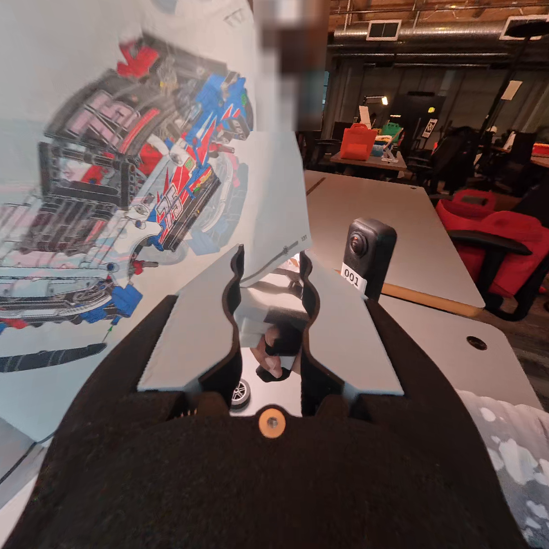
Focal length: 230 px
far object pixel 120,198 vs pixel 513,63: Pixel 513,63.
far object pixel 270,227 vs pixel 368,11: Pixel 368,11.
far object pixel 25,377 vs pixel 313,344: Pixel 25,377.
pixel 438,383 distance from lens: 6.4 centimeters.
